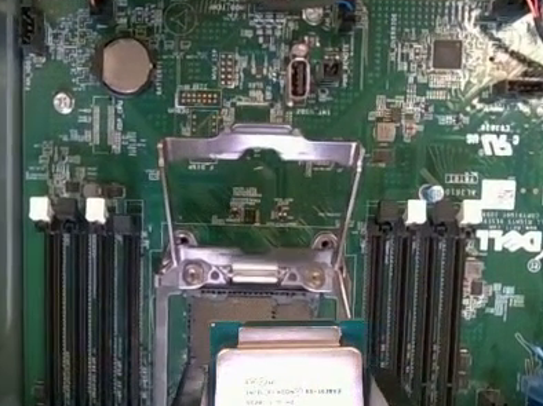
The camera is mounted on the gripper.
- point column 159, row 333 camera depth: 20.7 cm.
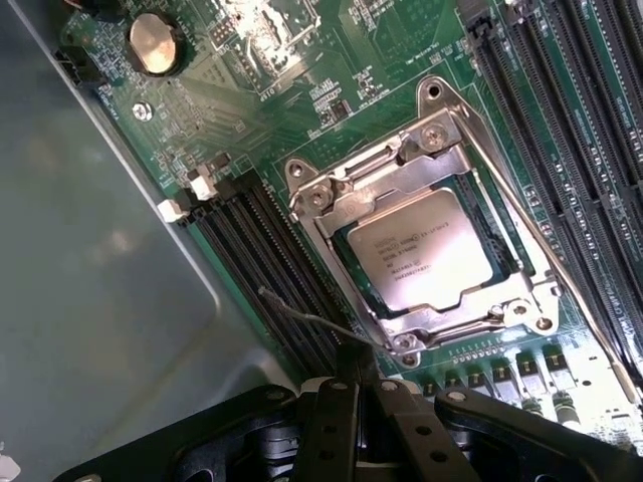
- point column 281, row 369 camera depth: 19.9 cm.
